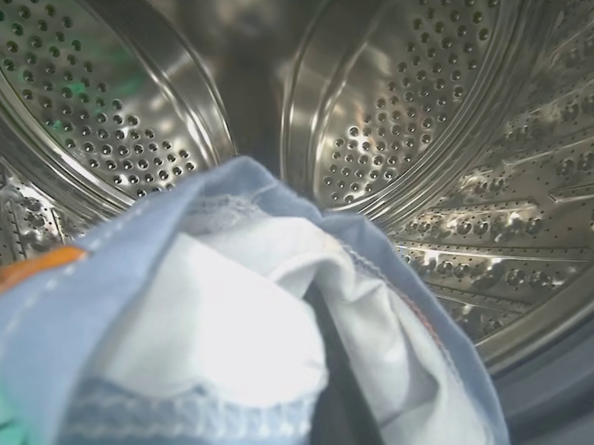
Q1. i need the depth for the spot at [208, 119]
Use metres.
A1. Its depth is about 0.313 m.

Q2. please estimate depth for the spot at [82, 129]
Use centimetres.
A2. About 29.7 cm from the camera.

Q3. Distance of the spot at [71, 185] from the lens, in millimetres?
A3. Roughly 302 mm.

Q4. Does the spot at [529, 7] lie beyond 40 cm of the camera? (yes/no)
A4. No.

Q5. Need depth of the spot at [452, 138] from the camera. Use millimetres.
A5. 304 mm.

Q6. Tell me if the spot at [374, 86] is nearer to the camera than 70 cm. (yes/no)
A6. Yes.

